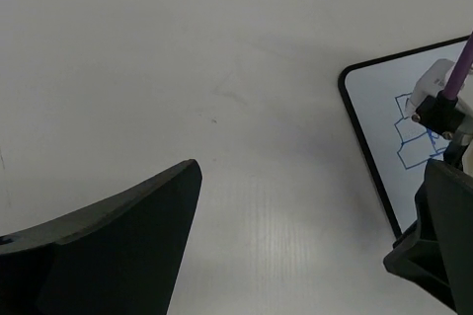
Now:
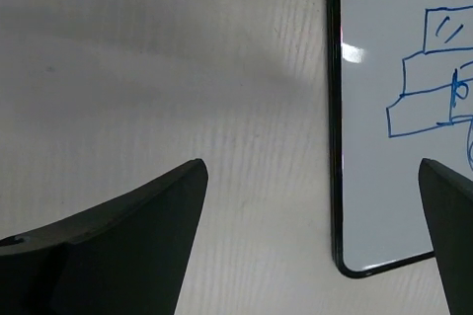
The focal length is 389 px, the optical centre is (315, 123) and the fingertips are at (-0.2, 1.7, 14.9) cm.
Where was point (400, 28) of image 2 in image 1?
[386, 108]
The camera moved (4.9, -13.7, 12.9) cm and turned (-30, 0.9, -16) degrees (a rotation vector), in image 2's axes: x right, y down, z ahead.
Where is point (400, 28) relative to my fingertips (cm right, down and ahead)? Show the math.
In image 1: (386, 108)
Lens distortion: small
With the camera's turn undone = (386, 108) rotated by (30, -0.9, 16) degrees = (424, -93)
Shift in y = -93 - 28 = -121 px
Pixels from centre = -93 - 123 = -216 px
Depth = (focal length · move down - pixels from centre · move ahead) / shift = (389 · (-13.7) - (-216) · 12.9) / (-121) = (-5329.3 - (-2786.4)) / (-121) = -2542.9 / (-121) = 21.0 cm
Right of the camera = (x - centre x) · depth / focal length = (400 - 315) · 21.0 / 389 = 4.6 cm
Down from the camera = (y - centre y) · depth / focal length = (28 - 123) · 21.0 / 389 = -5.1 cm
Offset = (right, down, depth) - fingertips = (4.6, -5.1, 21.0) - (-0.2, 1.7, 14.9) = (4.8, -6.8, 6.1) cm
If I closed now, would that point be between the fingertips? no
